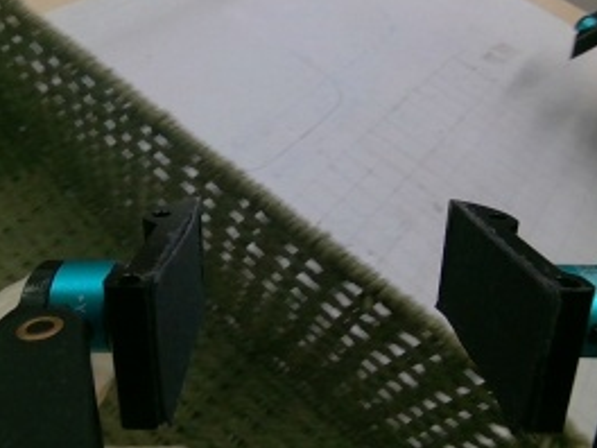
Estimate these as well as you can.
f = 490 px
- farther item, point [437, 240] vs point [530, 141]: point [530, 141]
- point [333, 112] distance to camera: 0.400 meters
- camera range to point [279, 173]: 0.349 meters
- point [455, 100] z-depth: 0.449 meters
- d(point [455, 100], point [304, 252]): 0.323 meters
